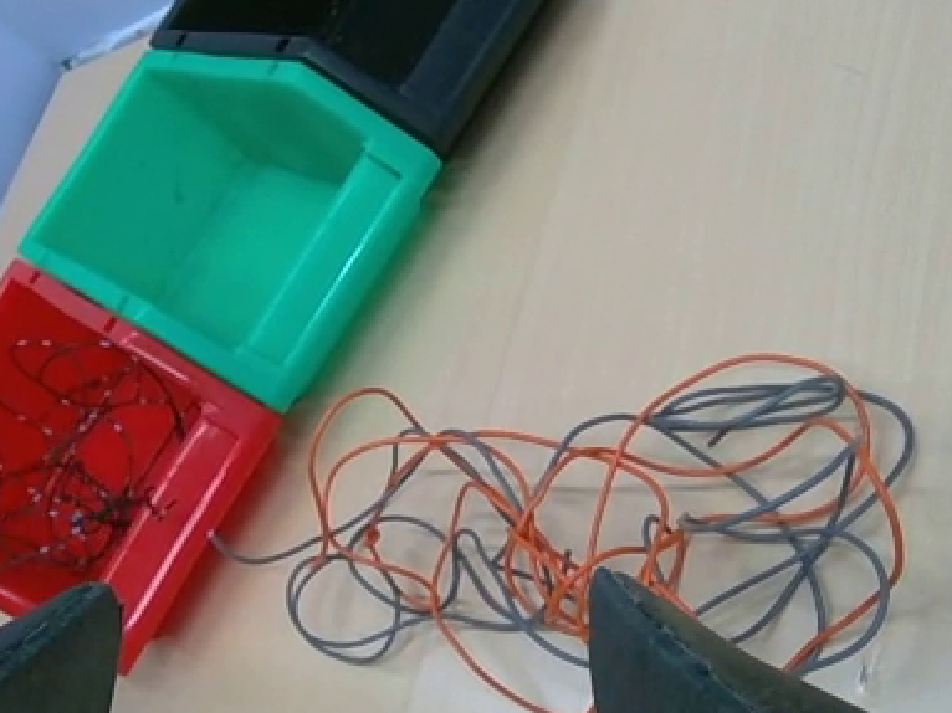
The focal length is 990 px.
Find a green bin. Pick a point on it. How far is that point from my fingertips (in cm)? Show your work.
Where the fingertips would meet: at (350, 601), depth ≈ 14.9 cm
Green bin: at (234, 212), depth ≈ 51.5 cm
Forward = object depth - fingertip depth = 51.5 - 14.9 = 36.6 cm
Right of the fingertips ≈ -7.3 cm
Down from the fingertips ≈ -15.7 cm
Distance = √(forward² + right² + down²) = √(36.6² + (-7.3)² + (-15.7)²) = 40.5 cm
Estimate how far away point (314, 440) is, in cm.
40.6
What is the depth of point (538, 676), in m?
0.299
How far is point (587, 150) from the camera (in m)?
0.376
